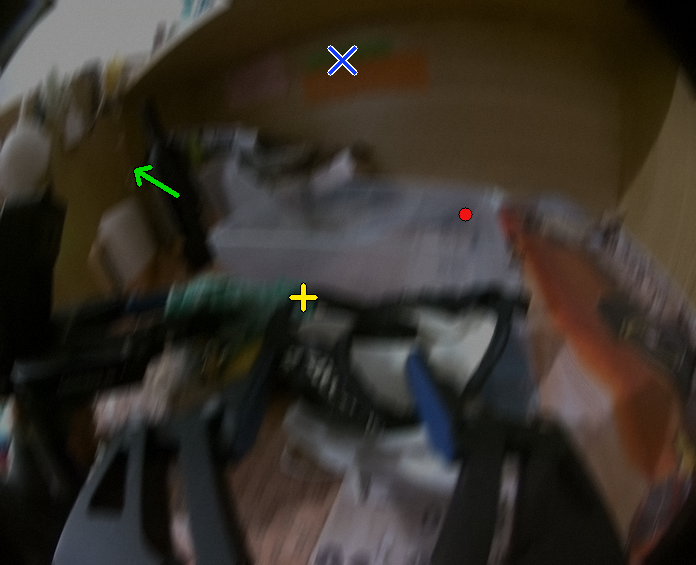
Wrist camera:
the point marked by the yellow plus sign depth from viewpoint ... 5.2 in
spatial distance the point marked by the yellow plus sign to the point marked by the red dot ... 10.0 in
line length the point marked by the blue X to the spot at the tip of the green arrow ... 15.5 in
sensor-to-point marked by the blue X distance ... 12.0 in
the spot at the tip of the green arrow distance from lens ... 13.3 in
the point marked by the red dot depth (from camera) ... 11.6 in
